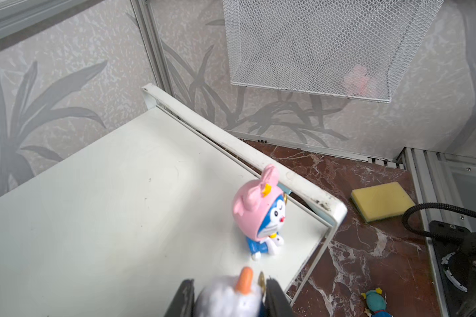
**Question:** The length of the yellow sponge at column 383, row 201 is what? I need it in inches.
**Answer:** 4.8 inches

**Question:** What would you say the width of the yellow sponge at column 383, row 201 is? I need it in inches.
**Answer:** 2.9 inches

**Question:** I'm wondering how far the yellow sponge at column 383, row 201 is from the teal-hatted figurine at column 376, row 303. I need it in inches.
**Answer:** 8.4 inches

